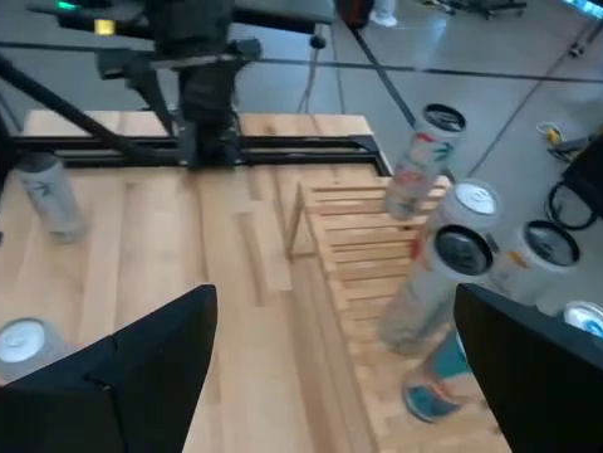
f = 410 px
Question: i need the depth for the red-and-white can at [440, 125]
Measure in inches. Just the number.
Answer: 18.8

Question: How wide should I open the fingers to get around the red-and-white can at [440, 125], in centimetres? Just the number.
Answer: 5.2

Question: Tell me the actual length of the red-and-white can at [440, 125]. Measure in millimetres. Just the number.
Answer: 162

